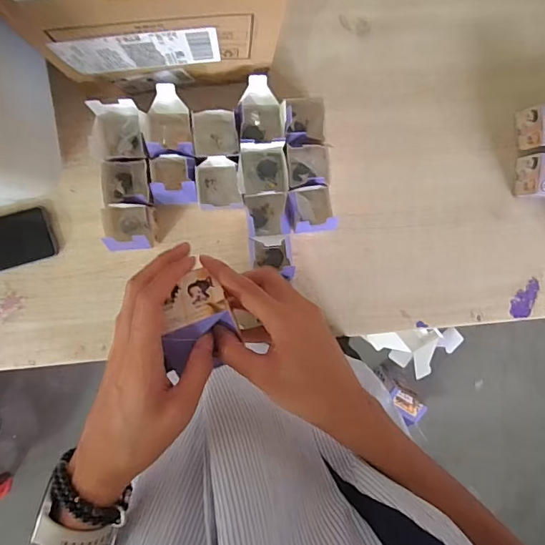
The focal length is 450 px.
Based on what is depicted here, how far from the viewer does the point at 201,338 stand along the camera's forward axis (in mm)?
341

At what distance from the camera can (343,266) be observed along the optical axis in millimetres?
710

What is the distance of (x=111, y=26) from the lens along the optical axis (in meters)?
0.431

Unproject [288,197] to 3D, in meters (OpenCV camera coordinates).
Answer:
(0.022, -0.103, 0.618)

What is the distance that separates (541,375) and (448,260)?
1.139 metres

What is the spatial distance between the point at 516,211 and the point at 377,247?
0.226 meters

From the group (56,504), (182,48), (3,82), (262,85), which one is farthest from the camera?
(262,85)

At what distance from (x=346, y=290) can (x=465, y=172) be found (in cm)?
26.7

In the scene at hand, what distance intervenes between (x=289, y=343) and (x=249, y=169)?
14.95 inches

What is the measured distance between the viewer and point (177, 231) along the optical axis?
26.74 inches

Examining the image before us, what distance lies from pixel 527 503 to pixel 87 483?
1810 mm

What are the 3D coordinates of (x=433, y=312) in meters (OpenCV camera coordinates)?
(0.258, 0.065, 0.727)

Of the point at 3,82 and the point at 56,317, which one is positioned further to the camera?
the point at 56,317

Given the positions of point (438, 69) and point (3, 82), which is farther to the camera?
point (438, 69)

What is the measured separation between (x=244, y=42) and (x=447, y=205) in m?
0.404

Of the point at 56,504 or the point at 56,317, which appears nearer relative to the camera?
the point at 56,504

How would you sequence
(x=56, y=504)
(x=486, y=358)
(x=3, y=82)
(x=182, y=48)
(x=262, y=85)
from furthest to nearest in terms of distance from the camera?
(x=486, y=358) → (x=262, y=85) → (x=182, y=48) → (x=3, y=82) → (x=56, y=504)

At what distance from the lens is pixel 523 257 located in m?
0.731

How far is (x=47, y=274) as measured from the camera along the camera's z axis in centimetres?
67.1

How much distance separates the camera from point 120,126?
608 millimetres

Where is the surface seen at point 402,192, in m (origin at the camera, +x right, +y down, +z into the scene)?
(0.203, -0.124, 0.707)

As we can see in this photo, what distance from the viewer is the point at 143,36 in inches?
18.16

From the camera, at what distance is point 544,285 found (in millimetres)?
745
